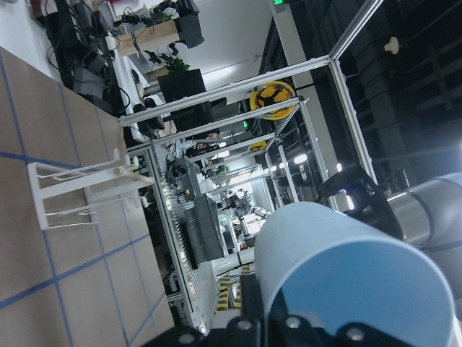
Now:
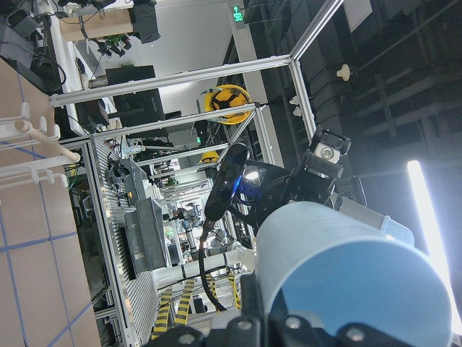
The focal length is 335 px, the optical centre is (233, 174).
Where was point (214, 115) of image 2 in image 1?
[259, 112]
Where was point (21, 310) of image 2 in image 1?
[119, 304]
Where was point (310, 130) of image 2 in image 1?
[353, 127]
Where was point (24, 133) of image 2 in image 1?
[119, 176]
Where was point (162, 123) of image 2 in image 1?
[212, 125]
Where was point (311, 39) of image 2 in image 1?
[349, 42]
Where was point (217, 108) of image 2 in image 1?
[262, 104]
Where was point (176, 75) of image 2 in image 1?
[223, 87]
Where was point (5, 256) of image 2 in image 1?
[103, 263]
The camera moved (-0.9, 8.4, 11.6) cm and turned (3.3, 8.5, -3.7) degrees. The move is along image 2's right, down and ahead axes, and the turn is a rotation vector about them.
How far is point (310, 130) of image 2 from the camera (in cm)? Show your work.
Match in image 1: (353, 127)
Lens distortion: small
Corrected for the turn = (353, 127) rotated by (-3.3, -8.5, 3.7) degrees = (301, 154)
Parallax in y = 154 - 130 = 24 px
Pixels from centre = 154 - 174 = -20 px
Depth = (focal length · move down - pixels from centre · move ahead) / parallax = (335 · 8.4 - (-20) · 11.6) / 24 = (2814 - (-232)) / 24 = 3046 / 24 = 126.9 cm
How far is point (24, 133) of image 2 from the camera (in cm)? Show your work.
Match in image 1: (119, 176)
Lens distortion: small
Corrected for the turn = (119, 176) rotated by (-3.3, -8.5, 3.7) degrees = (59, 187)
Parallax in y = 187 - 133 = 54 px
Pixels from centre = 187 - 174 = 13 px
Depth = (focal length · move down - pixels from centre · move ahead) / parallax = (335 · 8.4 - 13 · 11.6) / 54 = (2814 - 150.8) / 54 = 2663.2 / 54 = 49.3 cm
